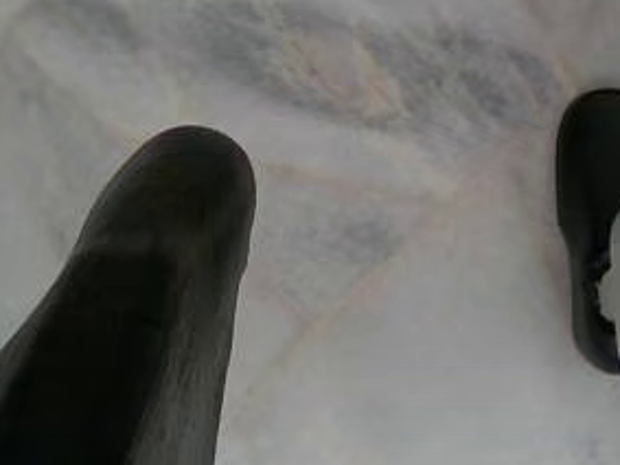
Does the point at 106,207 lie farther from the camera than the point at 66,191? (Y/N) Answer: N.
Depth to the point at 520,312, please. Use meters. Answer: Approx. 0.636 m.
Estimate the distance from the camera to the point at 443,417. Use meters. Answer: Approx. 0.656 m.
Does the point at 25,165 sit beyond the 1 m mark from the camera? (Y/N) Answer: N.
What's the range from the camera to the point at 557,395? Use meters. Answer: Approx. 0.640 m.
